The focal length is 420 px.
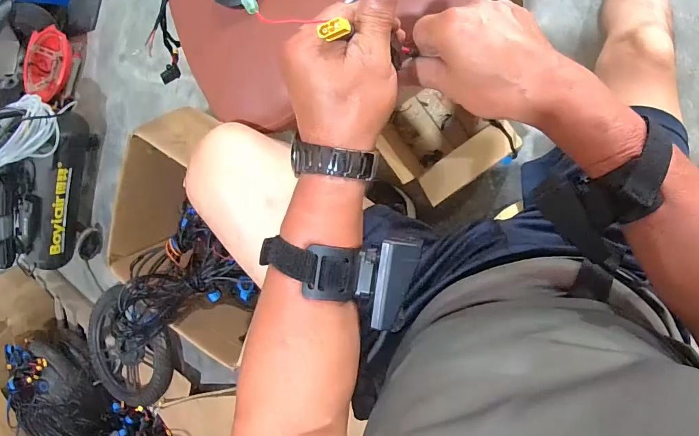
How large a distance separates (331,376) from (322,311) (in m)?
0.048

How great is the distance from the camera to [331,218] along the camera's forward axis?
27.4 cm

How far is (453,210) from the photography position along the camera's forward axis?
85.1 cm

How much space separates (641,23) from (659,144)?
38.3cm

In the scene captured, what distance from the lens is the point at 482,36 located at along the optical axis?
0.241 meters

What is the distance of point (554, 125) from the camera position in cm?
23.3

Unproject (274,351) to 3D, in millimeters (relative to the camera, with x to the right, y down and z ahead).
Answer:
(-55, 90, 279)

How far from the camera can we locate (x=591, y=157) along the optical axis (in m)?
0.226

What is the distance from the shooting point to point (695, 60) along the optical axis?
59.6cm

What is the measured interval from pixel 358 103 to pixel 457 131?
24.02 inches

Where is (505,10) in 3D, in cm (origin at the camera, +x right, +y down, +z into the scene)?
(9.8, -14.6, 25.0)

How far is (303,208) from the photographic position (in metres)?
0.282

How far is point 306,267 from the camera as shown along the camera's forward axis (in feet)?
0.906

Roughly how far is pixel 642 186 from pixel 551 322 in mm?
110

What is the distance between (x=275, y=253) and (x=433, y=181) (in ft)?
1.594

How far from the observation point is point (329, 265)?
0.906ft

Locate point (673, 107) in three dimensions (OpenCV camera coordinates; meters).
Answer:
(0.390, -0.149, 0.396)

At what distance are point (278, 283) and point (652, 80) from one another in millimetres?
476
